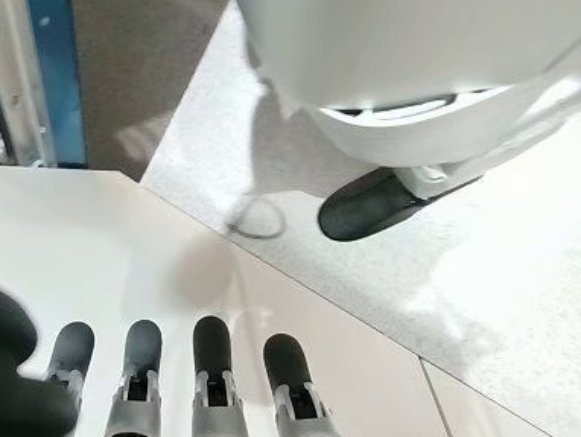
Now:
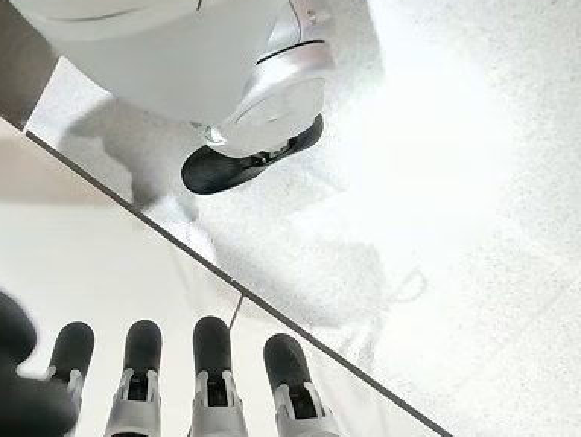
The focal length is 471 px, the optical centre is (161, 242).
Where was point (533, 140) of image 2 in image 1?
out of view
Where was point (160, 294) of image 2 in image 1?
[352, 367]
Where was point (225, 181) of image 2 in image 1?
[373, 225]
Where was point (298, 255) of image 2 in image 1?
[468, 305]
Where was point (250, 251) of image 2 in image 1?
[405, 304]
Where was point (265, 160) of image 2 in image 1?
[428, 199]
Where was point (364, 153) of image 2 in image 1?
[544, 183]
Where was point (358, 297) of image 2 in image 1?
[551, 355]
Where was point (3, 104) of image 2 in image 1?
[121, 162]
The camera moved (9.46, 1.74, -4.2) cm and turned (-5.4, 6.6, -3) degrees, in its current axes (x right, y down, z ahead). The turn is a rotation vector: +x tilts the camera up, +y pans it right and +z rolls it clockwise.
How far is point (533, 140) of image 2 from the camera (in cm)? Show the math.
Same point in image 1: out of view, so can't triangulate
Depth by eye ~ 55.2 cm
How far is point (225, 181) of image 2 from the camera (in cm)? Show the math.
Same point in image 1: (373, 225)
Lens distortion: small
Corrected for the turn = (373, 225) rotated by (5.4, -6.6, 3) degrees = (314, 191)
Parallax in x = 314 - 225 = 89 px
Pixels from centre = 314 - 161 = 153 px
Depth = (focal length * move right - pixels from centre * move ahead) / parallax = (471 * 9.46 - 153 * (-4.2)) / 89 = (4455.66 - (-642.6)) / 89 = 5098.26 / 89 = 57.3 cm
